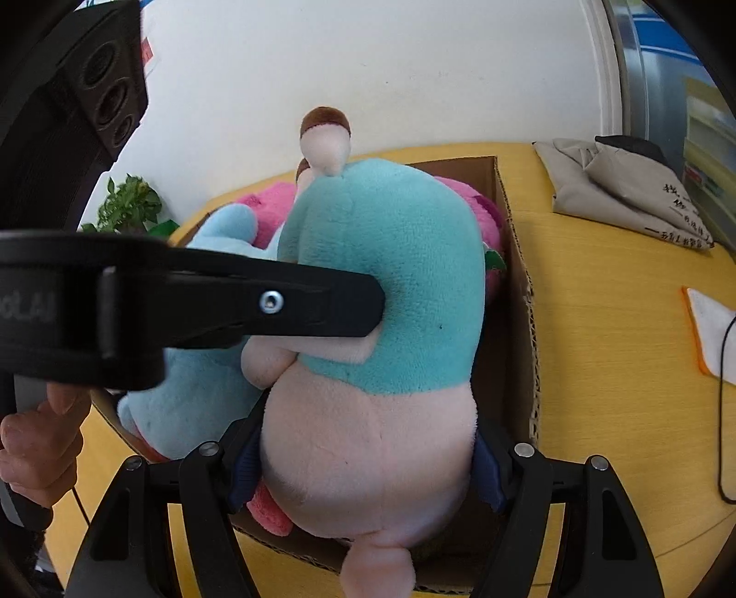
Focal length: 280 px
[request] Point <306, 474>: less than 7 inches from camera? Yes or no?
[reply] yes
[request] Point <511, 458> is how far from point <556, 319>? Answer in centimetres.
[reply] I'd say 18.0 centimetres.
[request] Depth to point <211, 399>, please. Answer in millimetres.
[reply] Point <211, 399> sits about 132 millimetres away.
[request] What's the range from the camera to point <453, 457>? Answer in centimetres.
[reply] Estimated at 7.7 centimetres.
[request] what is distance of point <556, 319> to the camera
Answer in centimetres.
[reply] It's about 19.8 centimetres away.
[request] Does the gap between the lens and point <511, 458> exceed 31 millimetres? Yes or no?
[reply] yes
